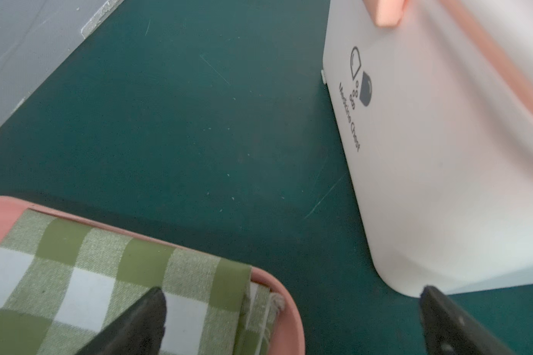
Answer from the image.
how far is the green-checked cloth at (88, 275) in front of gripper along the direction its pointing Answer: Something like 0.031 meters.
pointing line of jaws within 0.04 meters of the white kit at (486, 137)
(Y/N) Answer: N
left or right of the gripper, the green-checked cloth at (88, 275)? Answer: Left for the green-checked cloth at (88, 275).
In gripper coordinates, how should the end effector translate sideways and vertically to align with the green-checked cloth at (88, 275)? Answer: Move the gripper 0.105 meters left and 0.021 meters down.
